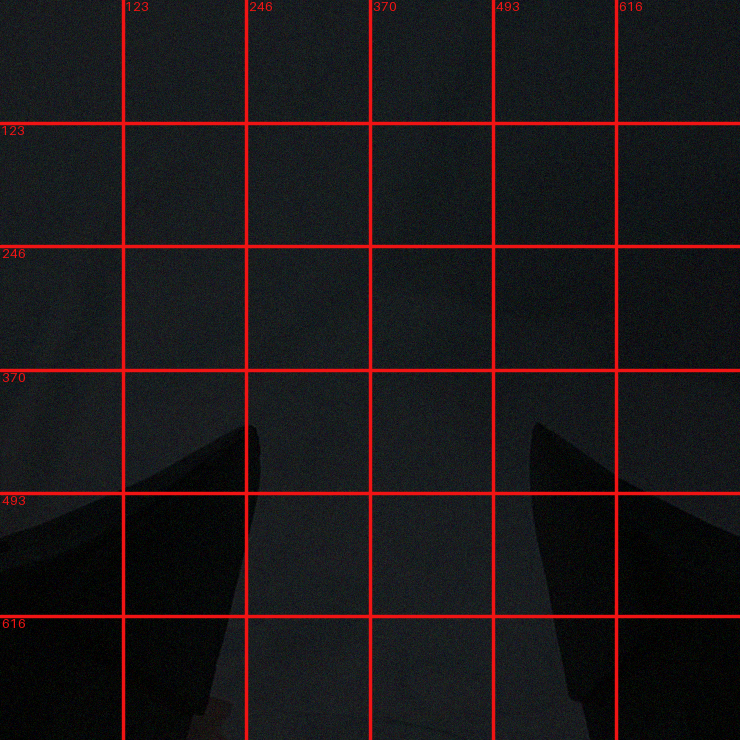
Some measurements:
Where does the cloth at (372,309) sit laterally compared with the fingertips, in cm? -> For the fingers to line up with the cloth at (372,309), the hand should shift 0.8 centimeters to the left.
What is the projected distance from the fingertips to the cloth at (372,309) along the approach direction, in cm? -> Projected onto the approach axis, the distance from the fingertips to the cloth at (372,309) comes to 5.5 centimeters.
